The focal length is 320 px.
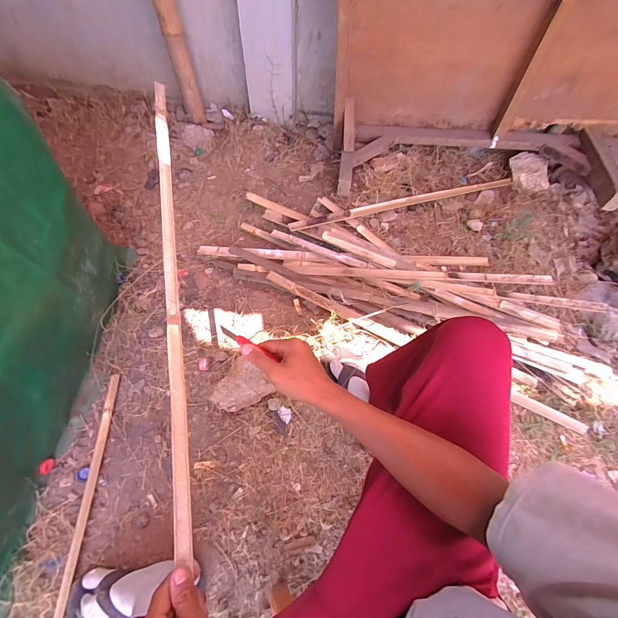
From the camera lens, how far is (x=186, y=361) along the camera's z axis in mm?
883

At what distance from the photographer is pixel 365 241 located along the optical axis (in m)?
1.018

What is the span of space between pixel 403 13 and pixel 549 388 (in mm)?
1139

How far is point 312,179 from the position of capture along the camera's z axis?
45.78 inches

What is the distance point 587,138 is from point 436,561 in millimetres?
1445

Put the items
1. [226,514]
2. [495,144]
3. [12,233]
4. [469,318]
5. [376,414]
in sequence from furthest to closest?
[495,144] → [226,514] → [12,233] → [469,318] → [376,414]

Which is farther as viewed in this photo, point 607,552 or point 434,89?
point 434,89

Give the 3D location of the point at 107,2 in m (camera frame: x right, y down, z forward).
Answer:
(-0.694, -1.058, 1.104)

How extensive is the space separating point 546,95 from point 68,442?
1.741 m

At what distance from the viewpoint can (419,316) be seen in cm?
89.9

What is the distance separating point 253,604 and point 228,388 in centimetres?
44.4

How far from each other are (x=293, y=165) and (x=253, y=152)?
169 mm

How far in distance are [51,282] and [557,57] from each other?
57.53 inches

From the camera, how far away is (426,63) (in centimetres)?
103.0

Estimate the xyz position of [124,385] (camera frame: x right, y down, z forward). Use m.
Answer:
(-0.486, 0.200, 0.844)

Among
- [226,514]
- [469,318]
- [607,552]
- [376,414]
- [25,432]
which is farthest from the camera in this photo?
[226,514]

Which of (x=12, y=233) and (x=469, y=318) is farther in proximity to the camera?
(x=12, y=233)

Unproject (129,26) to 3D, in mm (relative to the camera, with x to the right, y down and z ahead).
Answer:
(-650, -1022, 1156)

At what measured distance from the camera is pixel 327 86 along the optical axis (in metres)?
1.211

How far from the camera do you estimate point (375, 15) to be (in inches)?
37.01

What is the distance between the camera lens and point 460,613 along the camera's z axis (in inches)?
11.36

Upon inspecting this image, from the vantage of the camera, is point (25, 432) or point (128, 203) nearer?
point (25, 432)

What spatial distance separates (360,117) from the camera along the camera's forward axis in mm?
1201
